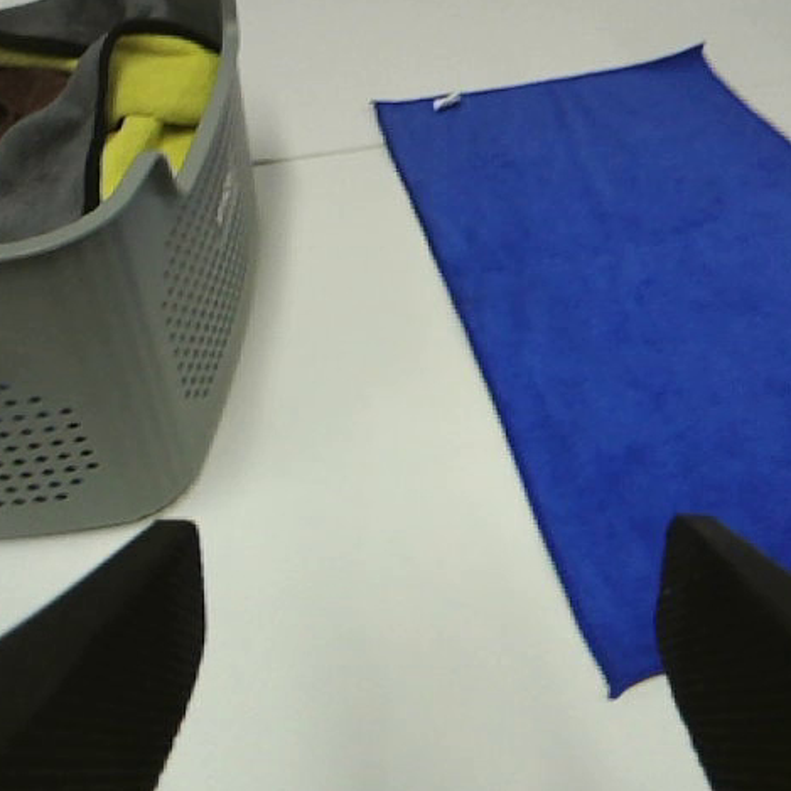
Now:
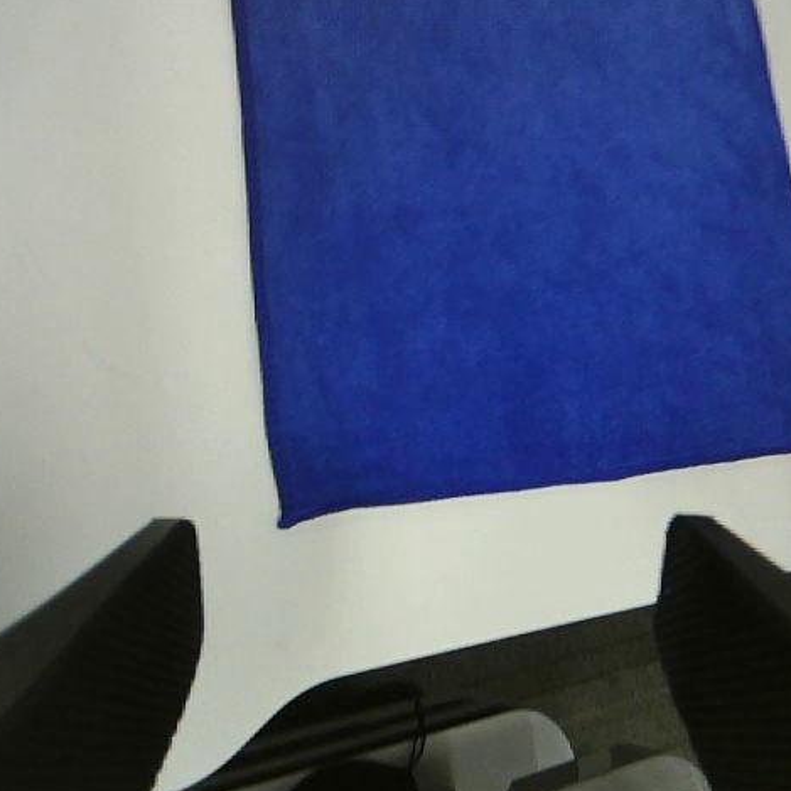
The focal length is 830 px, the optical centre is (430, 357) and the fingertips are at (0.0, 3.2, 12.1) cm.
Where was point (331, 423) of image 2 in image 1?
[627, 610]
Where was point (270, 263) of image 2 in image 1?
[546, 509]
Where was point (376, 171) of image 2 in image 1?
[604, 429]
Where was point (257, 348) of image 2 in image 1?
[554, 571]
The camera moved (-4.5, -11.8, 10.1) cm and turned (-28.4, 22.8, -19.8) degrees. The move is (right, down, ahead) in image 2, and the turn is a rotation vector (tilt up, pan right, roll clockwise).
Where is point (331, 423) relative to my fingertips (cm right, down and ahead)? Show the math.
Same point in image 1: (627, 610)
Lens distortion: small
Corrected for the turn = (627, 610) rotated by (28.4, -22.8, 19.8) degrees = (268, 184)
Shift in y = 184 - 423 = -239 px
Pixels from centre = 184 - 357 = -173 px
Depth = (focal length * move down - pixels from centre * move ahead) / shift = (830 * (-11.8) - (-173) * 10.1) / (-239) = (-9794 - (-1747.3)) / (-239) = -8046.7 / (-239) = 33.7 cm
Right of the camera = (x - centre x) * depth / focal length = (331 - 430) * 33.7 / 830 = -4.0 cm
Down from the camera = (y - centre y) * depth / focal length = (423 - 357) * 33.7 / 830 = 2.7 cm
Offset = (right, down, depth) - fingertips = (-4.0, 2.7, 33.7) - (0.0, 3.2, 12.1) = (-4.0, -0.5, 21.6) cm
Between the fingers? no
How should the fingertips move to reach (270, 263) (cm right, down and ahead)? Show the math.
Same point in image 1: (546, 509)
Lens distortion: small
Corrected for the turn = (546, 509) rotated by (28.4, -22.8, 19.8) degrees = (221, 59)
Shift in y = 59 - 263 = -204 px
Pixels from centre = 59 - 357 = -298 px
Depth = (focal length * move down - pixels from centre * move ahead) / shift = (830 * (-11.8) - (-298) * 10.1) / (-204) = (-9794 - (-3009.8)) / (-204) = -6784.2 / (-204) = 33.3 cm
Right of the camera = (x - centre x) * depth / focal length = (270 - 430) * 33.3 / 830 = -6.4 cm
Down from the camera = (y - centre y) * depth / focal length = (263 - 357) * 33.3 / 830 = -3.8 cm
Offset = (right, down, depth) - fingertips = (-6.4, -3.8, 33.3) - (0.0, 3.2, 12.1) = (-6.4, -7.0, 21.2) cm
Between the fingers? no
